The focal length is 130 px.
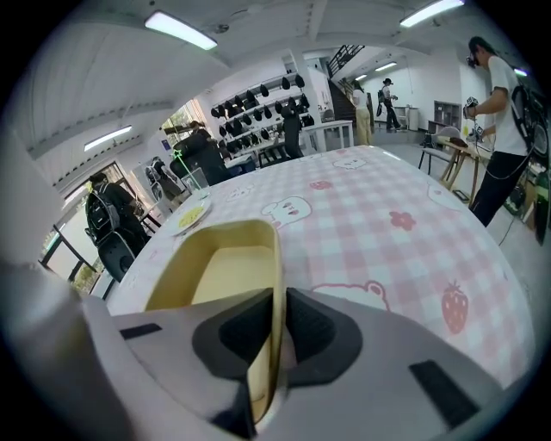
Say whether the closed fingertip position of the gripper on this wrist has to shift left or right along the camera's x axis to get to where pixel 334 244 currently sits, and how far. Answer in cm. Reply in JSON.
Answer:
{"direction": "right", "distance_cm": 7.3}

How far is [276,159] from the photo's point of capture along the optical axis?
6.094 feet

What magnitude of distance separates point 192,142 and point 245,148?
6.650ft

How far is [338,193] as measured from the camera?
0.704ft

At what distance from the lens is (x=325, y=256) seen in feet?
0.455

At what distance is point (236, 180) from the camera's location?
47.9 cm

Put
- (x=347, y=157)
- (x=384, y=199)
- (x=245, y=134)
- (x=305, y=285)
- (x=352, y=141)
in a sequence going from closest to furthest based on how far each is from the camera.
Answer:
1. (x=305, y=285)
2. (x=384, y=199)
3. (x=347, y=157)
4. (x=352, y=141)
5. (x=245, y=134)

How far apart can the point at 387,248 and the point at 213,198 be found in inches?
17.76

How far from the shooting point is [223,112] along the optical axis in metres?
2.186

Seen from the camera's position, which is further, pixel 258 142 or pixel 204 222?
pixel 258 142

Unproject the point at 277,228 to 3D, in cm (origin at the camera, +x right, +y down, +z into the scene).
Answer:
(-0.1, 0.8, 19.6)

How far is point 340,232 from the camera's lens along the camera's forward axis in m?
0.154

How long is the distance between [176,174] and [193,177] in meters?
0.991

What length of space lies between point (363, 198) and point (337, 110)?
576.9 centimetres

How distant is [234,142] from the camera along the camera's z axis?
2.647 meters

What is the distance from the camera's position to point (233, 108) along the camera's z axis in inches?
84.60

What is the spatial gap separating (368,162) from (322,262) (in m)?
0.302

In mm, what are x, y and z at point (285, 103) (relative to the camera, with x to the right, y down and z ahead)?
(144, -2353, 2020)

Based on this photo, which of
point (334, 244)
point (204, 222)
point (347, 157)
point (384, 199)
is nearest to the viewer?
point (334, 244)

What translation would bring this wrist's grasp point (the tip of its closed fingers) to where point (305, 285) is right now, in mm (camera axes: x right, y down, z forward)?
(34, 9, 16)

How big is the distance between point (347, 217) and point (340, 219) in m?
0.010

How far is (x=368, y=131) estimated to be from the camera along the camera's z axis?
2.197 metres

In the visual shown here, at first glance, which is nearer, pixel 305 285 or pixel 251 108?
pixel 305 285

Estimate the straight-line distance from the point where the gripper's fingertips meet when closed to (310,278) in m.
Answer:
0.045

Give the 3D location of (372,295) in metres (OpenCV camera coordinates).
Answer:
(0.084, 0.065, 0.093)

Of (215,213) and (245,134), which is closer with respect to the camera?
(215,213)
